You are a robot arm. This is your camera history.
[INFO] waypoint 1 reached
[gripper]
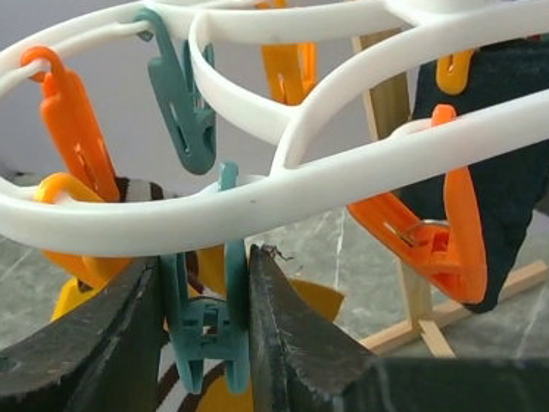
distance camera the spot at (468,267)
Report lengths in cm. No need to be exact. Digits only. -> 20
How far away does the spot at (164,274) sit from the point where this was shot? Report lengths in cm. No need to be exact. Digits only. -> 14
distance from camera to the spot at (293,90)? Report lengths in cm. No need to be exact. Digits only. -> 21
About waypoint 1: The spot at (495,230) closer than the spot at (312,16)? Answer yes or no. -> no
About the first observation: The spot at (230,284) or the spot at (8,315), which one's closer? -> spot at (230,284)
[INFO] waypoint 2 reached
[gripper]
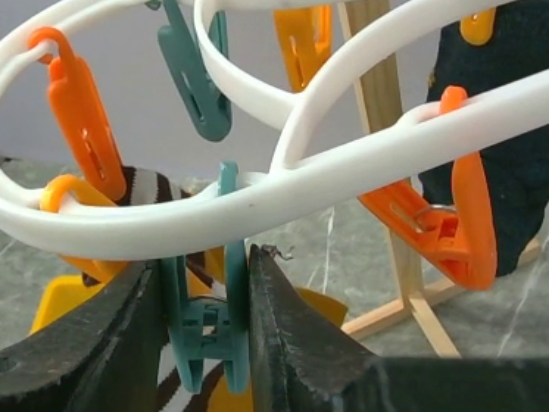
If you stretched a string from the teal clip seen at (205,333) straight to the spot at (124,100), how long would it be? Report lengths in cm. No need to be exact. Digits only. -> 61
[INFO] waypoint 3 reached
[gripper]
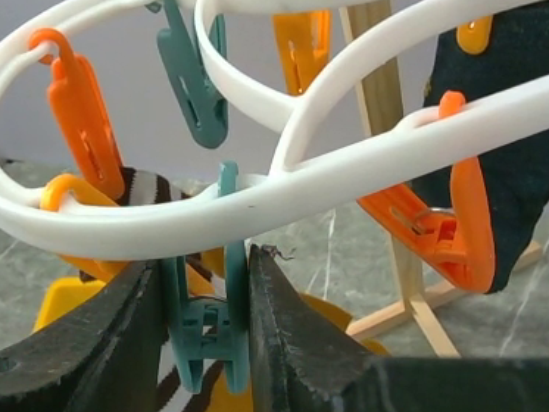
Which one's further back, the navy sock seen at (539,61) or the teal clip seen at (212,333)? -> navy sock
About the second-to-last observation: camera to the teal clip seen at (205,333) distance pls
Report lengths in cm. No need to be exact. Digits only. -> 14
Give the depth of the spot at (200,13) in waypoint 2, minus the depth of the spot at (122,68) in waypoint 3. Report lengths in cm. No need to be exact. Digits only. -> -47
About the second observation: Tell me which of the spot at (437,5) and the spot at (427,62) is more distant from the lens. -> spot at (427,62)
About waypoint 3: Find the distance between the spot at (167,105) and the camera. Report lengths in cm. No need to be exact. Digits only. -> 68
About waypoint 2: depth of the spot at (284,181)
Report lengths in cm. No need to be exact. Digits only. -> 13
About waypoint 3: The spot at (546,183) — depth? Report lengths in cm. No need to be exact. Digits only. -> 23
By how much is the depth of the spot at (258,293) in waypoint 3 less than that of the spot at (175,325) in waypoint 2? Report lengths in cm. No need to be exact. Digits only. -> 3
